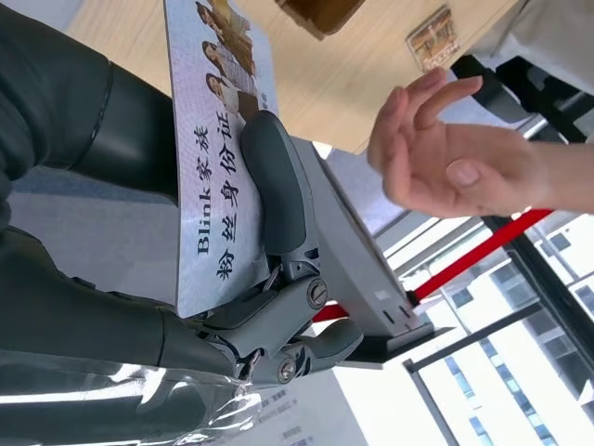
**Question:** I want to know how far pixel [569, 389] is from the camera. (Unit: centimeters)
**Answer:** 309 centimeters

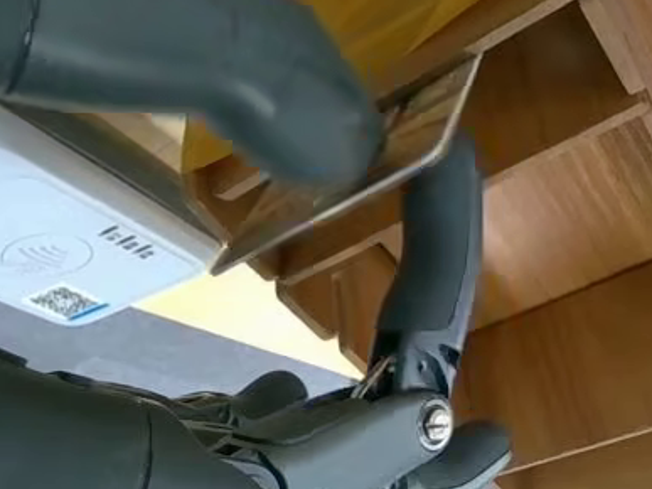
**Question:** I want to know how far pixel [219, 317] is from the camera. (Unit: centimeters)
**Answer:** 39 centimeters

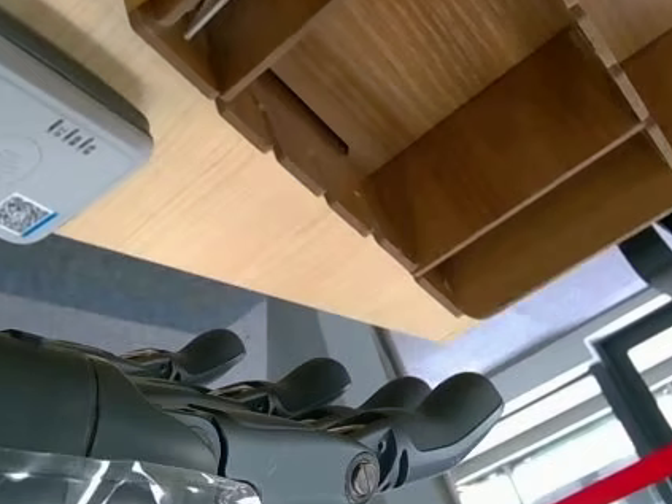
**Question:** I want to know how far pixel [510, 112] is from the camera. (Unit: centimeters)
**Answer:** 26 centimeters

